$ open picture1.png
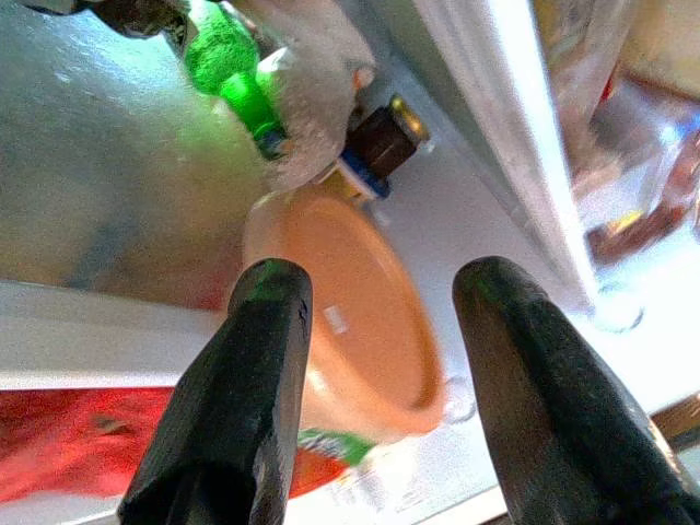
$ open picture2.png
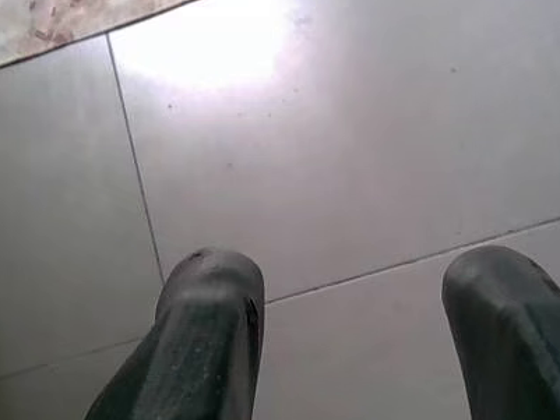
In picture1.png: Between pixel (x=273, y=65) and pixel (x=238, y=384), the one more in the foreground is pixel (x=238, y=384).
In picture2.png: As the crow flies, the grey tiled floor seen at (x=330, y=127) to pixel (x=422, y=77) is 114 mm.
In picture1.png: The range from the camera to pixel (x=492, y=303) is 83 mm.
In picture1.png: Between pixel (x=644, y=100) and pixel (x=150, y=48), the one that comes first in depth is pixel (x=644, y=100).
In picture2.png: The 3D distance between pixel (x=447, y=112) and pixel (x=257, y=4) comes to 262 mm.
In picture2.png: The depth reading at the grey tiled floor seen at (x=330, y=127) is 637 mm.
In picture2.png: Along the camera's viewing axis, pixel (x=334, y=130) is 635 mm out.
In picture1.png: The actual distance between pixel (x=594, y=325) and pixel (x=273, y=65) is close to 410 mm.
